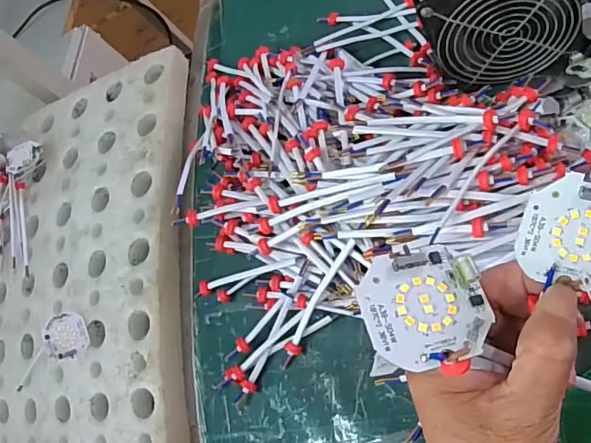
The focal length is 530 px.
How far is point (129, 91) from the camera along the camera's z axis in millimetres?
577

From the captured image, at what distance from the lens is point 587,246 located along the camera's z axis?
174 millimetres

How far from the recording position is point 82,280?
1.668 feet

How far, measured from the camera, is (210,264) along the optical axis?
18.60 inches

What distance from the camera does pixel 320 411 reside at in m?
0.39

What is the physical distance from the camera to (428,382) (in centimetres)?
19.5

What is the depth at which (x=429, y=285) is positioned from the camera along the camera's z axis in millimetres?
187

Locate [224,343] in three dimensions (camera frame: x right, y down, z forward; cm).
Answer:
(-6.5, 10.4, 44.5)

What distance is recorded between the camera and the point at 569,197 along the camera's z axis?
16.9cm

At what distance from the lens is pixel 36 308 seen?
1.725ft

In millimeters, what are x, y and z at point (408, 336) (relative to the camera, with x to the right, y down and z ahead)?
(38, 40, 175)
